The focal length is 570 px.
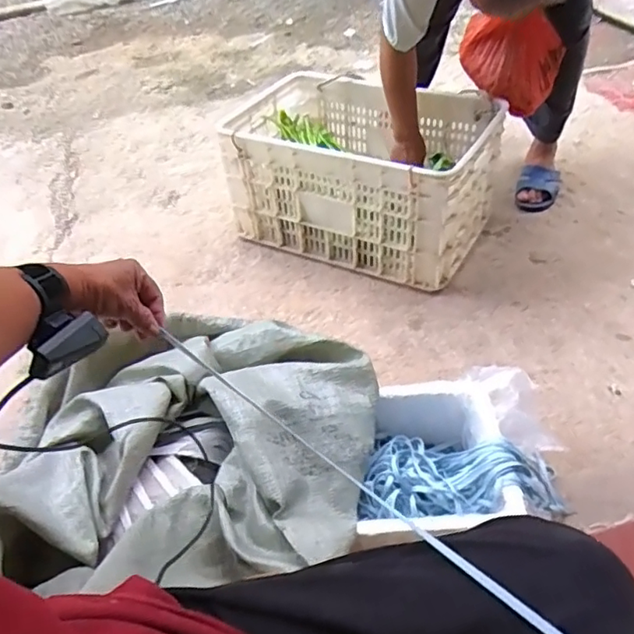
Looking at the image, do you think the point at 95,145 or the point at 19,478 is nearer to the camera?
the point at 19,478

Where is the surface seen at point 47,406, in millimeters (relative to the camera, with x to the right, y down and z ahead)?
(-445, 149, 948)

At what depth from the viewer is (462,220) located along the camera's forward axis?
127.3 centimetres

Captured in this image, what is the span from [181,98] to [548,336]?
5.620 ft

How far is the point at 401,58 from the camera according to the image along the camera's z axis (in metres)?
1.263

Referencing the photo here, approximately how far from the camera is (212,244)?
61.73 inches

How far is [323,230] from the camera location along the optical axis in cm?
135.5

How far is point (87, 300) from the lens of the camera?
0.538m

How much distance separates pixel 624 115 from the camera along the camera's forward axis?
174.5 cm

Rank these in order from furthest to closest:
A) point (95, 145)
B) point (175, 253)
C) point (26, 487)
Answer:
point (95, 145) → point (175, 253) → point (26, 487)

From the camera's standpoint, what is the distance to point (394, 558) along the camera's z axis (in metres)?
0.422

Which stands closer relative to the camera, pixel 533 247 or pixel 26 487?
pixel 26 487

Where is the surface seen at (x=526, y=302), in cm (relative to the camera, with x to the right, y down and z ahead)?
(46.0, -3.2, 125.7)

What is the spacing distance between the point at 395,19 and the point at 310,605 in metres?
1.132

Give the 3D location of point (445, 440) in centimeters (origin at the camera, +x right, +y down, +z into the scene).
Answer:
(20.6, 19.8, 91.9)

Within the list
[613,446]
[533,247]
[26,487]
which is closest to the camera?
[26,487]

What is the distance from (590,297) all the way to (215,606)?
1109 millimetres

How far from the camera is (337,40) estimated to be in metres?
2.446

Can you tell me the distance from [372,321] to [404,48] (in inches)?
22.97

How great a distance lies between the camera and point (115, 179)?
74.96 inches

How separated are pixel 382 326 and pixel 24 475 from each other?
2.445 ft

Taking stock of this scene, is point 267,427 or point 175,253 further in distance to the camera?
point 175,253

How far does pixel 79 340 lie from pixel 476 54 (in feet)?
3.751
